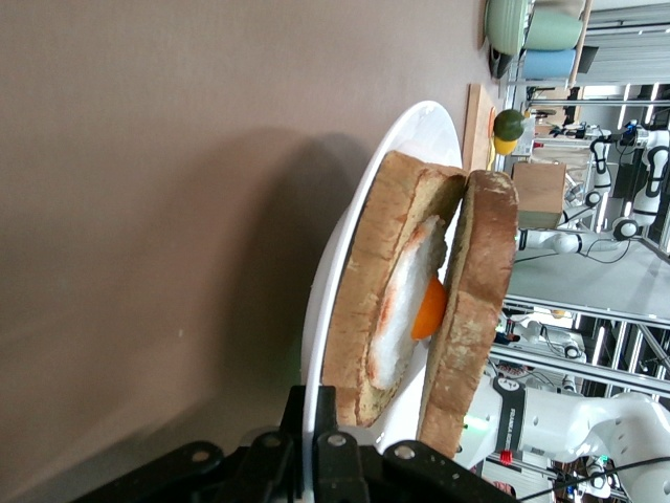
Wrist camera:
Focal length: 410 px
Measured point to point, pixel x=172, y=237 and the fried egg at x=414, y=304 are 0.111m apart.
In this image, the depth of the fried egg at x=414, y=304 is roughly 0.190m.
Pixel x=185, y=463 is at a depth of 0.106m.
